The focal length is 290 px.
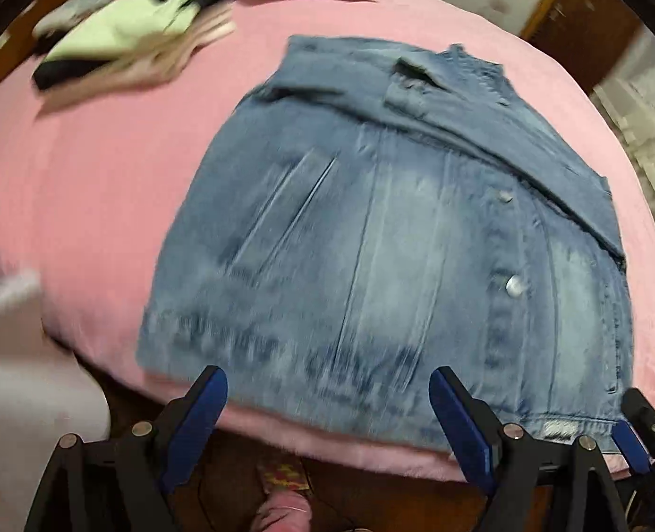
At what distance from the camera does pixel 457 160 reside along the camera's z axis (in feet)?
0.834

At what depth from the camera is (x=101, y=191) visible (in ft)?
0.603

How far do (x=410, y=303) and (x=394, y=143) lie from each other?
0.491 feet

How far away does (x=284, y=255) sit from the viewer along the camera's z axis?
18.4 centimetres

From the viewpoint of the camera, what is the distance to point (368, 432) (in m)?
0.152

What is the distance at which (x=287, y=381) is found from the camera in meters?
0.156

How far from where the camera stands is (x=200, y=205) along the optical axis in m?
0.185

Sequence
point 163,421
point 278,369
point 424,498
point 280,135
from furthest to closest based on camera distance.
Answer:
1. point 424,498
2. point 280,135
3. point 278,369
4. point 163,421

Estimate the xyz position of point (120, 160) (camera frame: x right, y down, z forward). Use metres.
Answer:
(-0.183, -0.100, 0.199)

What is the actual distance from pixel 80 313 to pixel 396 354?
0.223 m

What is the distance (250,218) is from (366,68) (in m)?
0.268

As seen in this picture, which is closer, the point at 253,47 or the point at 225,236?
the point at 225,236

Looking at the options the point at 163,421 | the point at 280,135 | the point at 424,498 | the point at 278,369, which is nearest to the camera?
the point at 163,421

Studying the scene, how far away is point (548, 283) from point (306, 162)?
241 millimetres

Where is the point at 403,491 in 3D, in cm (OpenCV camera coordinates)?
(19.8, 56.6, 55.4)

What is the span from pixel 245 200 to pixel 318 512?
71.0 cm

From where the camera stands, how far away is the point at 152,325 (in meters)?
0.154

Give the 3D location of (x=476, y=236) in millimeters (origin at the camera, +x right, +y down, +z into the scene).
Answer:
(124, -27, 219)

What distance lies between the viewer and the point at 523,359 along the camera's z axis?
0.180 meters

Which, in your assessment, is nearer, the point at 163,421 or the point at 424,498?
the point at 163,421

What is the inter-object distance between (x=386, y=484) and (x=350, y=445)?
1.955ft

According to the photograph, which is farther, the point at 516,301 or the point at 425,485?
the point at 425,485

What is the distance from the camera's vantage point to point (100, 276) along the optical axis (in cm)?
16.1
